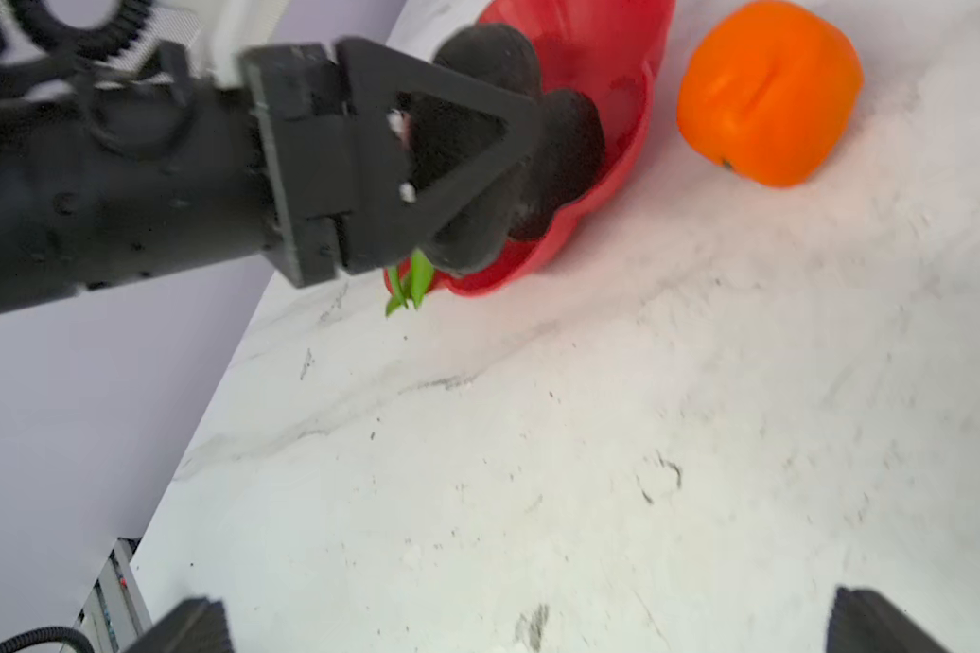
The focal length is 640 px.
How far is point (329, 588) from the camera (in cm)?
40.7
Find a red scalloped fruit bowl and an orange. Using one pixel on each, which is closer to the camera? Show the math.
Red scalloped fruit bowl: pixel (591, 9), depth ~ 44.0 cm
Orange: pixel (774, 77), depth ~ 25.8 cm
Compare the depths: 25.8 < 44.0
Closer to the camera: orange
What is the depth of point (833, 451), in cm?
24.0
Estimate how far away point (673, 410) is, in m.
0.295
